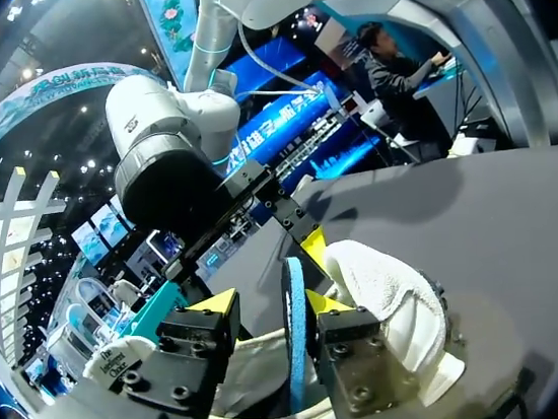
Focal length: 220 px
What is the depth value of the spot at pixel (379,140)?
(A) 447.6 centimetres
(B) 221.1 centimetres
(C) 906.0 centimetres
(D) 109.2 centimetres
B
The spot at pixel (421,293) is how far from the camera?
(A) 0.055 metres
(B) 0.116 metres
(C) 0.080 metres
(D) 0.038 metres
C
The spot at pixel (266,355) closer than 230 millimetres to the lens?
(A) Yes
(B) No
A
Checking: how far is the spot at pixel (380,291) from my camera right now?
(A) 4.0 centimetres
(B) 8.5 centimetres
B
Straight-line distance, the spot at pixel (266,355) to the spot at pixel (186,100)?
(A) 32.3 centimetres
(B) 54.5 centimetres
A
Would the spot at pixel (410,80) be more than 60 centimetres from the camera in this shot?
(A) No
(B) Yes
B
